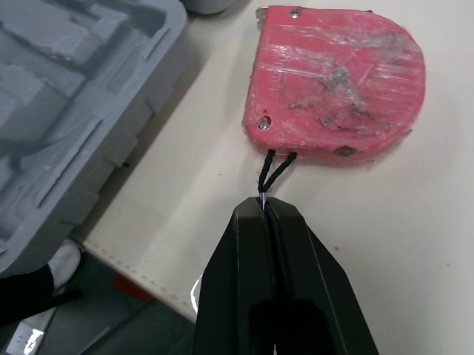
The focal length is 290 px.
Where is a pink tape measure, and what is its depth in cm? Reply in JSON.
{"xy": [336, 81], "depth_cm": 9.8}
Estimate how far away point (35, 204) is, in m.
0.091
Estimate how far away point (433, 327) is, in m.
0.081
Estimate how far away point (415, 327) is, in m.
0.082
